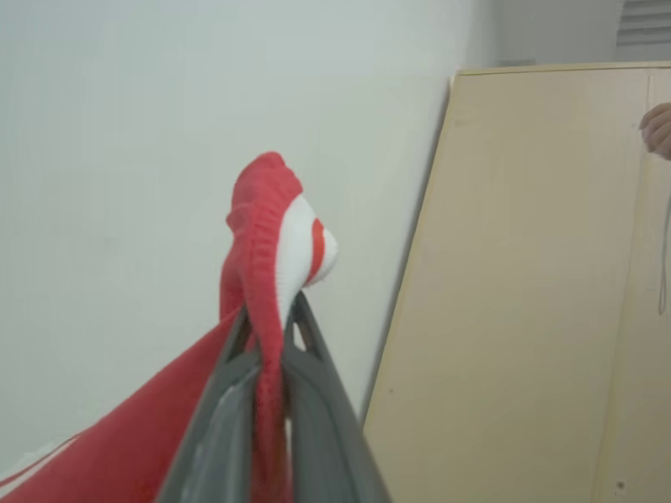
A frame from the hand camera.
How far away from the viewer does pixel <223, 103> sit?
0.586 m
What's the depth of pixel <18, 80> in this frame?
0.345 m
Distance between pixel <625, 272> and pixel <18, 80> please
1.110 m
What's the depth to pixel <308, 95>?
0.740 m
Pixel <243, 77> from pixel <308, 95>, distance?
0.158 m
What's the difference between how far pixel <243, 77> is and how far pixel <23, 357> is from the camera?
0.244 m
